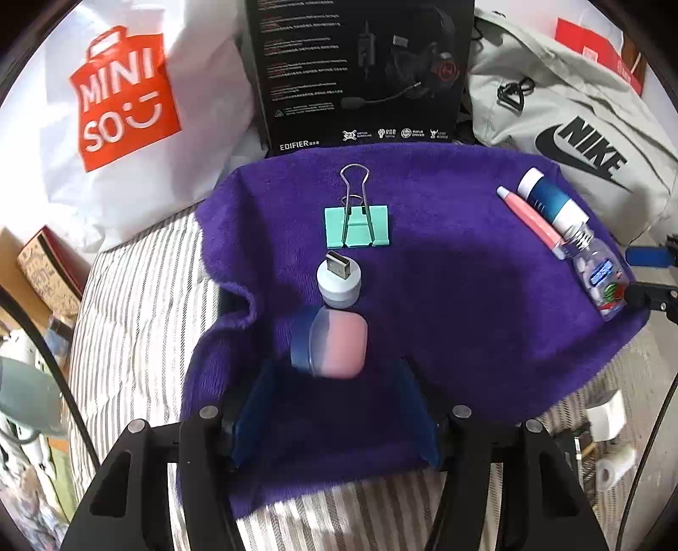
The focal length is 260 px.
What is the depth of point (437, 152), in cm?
18.9
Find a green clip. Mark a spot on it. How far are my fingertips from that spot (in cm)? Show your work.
Where the fingertips would meet: pixel (334, 361), depth ~ 13.1 cm
Green clip: pixel (359, 236), depth ~ 16.6 cm
Forward = object depth - fingertip depth = 16.6 - 13.1 = 3.5 cm
Right of the fingertips ~ 1.6 cm
Down from the fingertips ~ -7.2 cm
Distance = sqrt(forward**2 + right**2 + down**2) = sqrt(3.5**2 + 1.6**2 + (-7.2)**2) = 8.2 cm
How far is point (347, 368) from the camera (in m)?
0.119
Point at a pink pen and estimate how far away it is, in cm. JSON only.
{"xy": [523, 211], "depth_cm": 17.8}
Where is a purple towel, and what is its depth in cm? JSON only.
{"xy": [465, 291], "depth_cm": 15.1}
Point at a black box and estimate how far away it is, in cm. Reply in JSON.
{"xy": [347, 71], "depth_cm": 16.9}
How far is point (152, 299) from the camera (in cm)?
16.7
